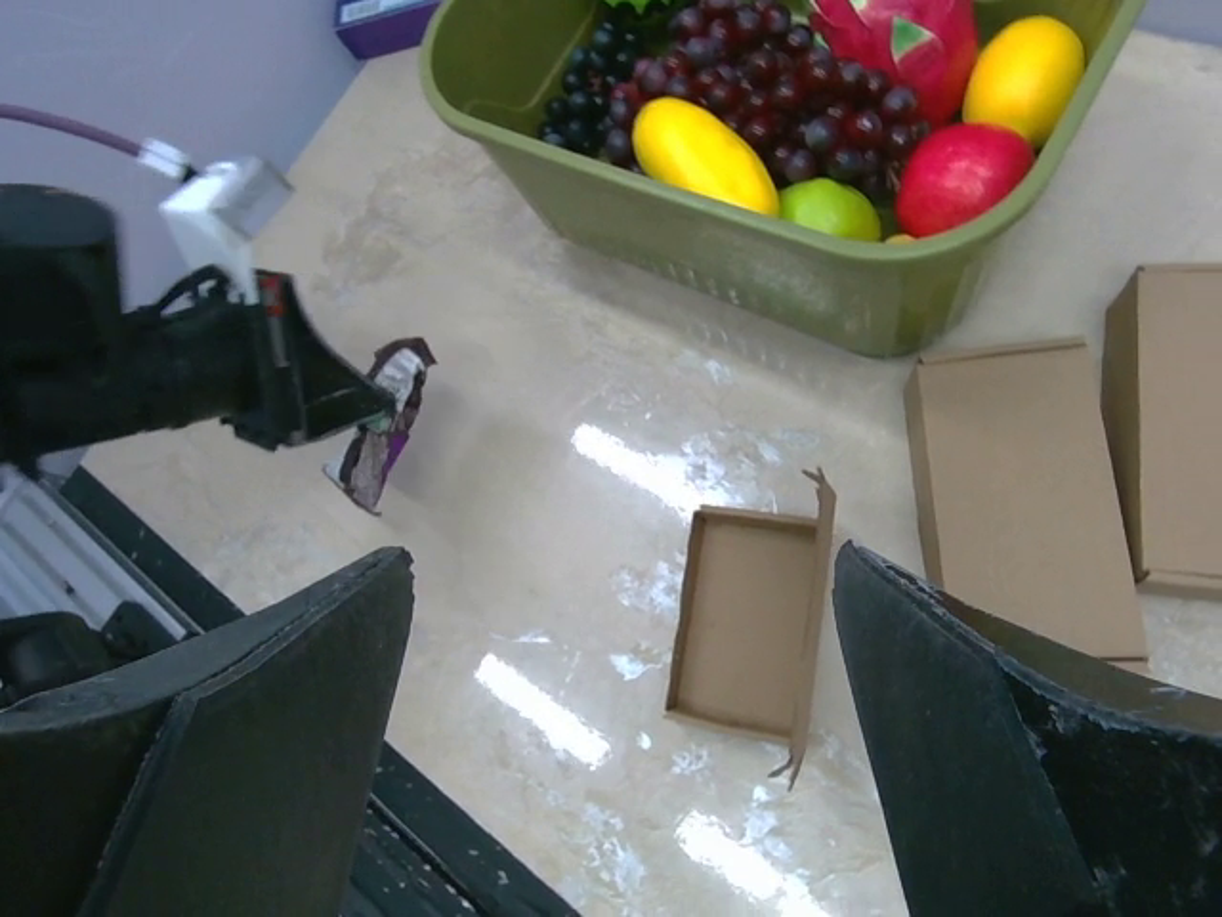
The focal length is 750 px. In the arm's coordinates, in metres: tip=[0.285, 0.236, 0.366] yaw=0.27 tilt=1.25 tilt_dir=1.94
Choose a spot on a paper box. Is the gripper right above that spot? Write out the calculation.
Paper box: pixel (1165, 323)
Spot straight below the gripper: (784, 692)
Error right in the picture: about 0.227 m
Error up in the picture: about 0.186 m
Picture right, in the arm's axes = (cos(yaw), sin(yaw)) = (cos(0.27), sin(0.27)) = (0.964, 0.267)
Picture up, in the arm's axes = (-sin(yaw), cos(yaw)) = (-0.267, 0.964)
Move = error right * picture right + error up * picture up = 0.227 * (0.964, 0.267) + 0.186 * (-0.267, 0.964) = (0.169, 0.240) m
Goal = tip + move = (0.285, 0.236) + (0.169, 0.240) = (0.454, 0.476) m
Length of the move = sqrt(0.169^2 + 0.240^2) = 0.294 m
Lined up (within 0.02 m)? 0.294 >= 0.02, so no
